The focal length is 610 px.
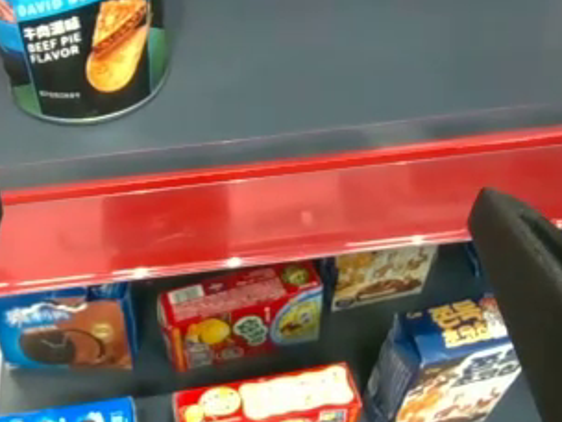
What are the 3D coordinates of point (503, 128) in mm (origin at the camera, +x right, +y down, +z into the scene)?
(82, -31, 245)

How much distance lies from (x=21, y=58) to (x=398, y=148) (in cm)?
14.1

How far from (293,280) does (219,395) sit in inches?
5.31

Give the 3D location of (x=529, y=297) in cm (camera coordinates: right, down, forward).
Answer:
(4.2, 1.5, 11.2)

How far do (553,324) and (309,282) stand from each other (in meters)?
0.476

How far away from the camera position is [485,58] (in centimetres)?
26.7

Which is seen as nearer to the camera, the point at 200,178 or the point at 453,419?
the point at 200,178

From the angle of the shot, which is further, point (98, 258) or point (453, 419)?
point (453, 419)

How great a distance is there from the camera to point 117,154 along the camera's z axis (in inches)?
8.60

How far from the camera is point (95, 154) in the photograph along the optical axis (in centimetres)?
21.8

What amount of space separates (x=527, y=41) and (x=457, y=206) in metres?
0.085

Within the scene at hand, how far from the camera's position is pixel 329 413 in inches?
19.91

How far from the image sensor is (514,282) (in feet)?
0.383

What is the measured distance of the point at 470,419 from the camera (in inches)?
22.52

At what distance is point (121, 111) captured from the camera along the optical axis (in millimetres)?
229

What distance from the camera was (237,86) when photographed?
247mm

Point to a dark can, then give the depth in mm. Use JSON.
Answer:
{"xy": [73, 0], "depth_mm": 194}
